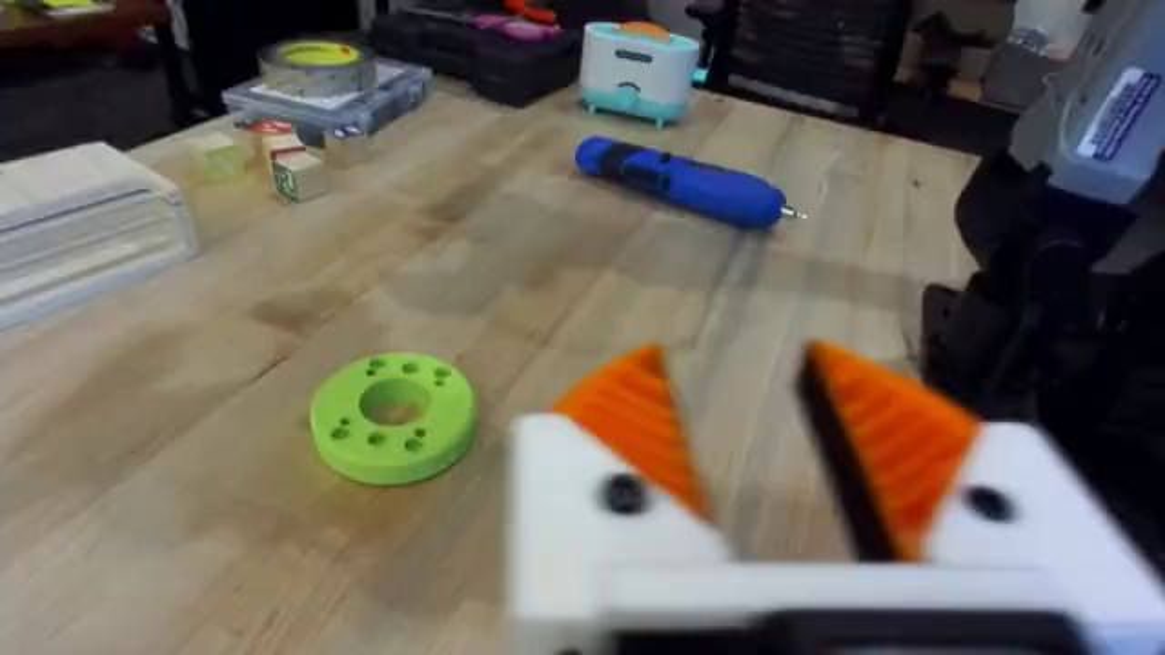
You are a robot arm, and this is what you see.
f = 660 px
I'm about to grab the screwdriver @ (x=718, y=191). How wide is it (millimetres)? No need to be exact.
46
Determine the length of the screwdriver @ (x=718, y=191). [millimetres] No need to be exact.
222
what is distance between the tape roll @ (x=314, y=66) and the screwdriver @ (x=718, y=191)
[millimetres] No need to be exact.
412
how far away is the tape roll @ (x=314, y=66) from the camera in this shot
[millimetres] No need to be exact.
651
